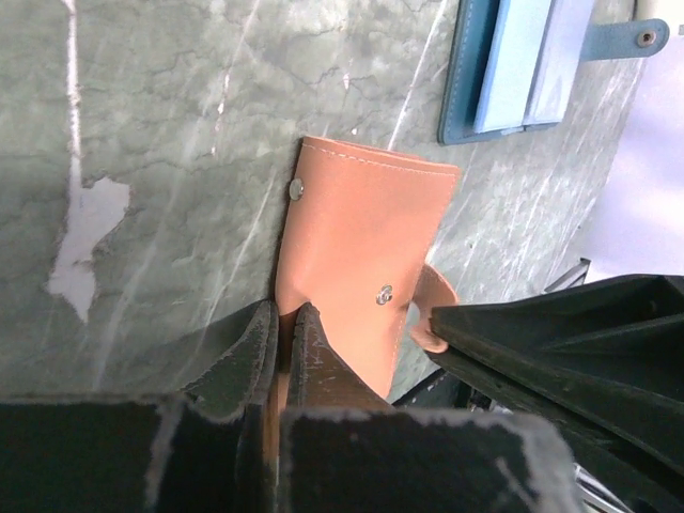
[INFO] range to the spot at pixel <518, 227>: 342 mm
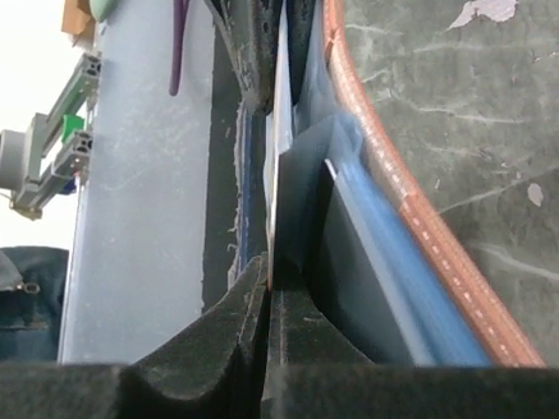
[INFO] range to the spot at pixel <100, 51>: 825 mm
